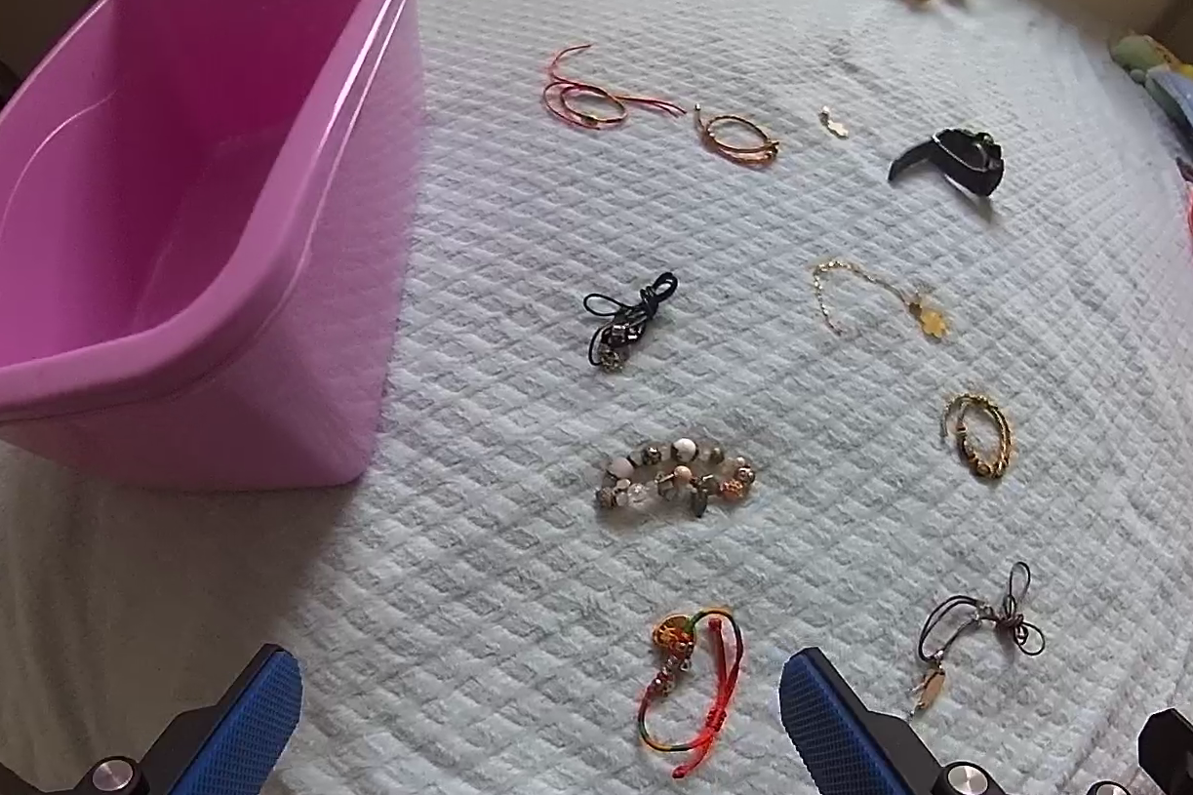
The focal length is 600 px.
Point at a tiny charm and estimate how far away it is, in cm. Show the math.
Position in the image: (700, 475)
Edges: (674, 501), (679, 438)
Apparent size = √((679 - 674)² + (501 - 438)²) = 63 px
True size ≈ 3.3 cm
Distance from the camera = focal length · true size / apparent size = 600 · 3.3 / 63 = 31.4 cm
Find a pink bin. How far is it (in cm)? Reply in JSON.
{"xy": [153, 286], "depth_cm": 35.4}
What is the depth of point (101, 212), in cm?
29.5
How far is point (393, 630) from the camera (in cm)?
28.1
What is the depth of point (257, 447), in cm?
23.0
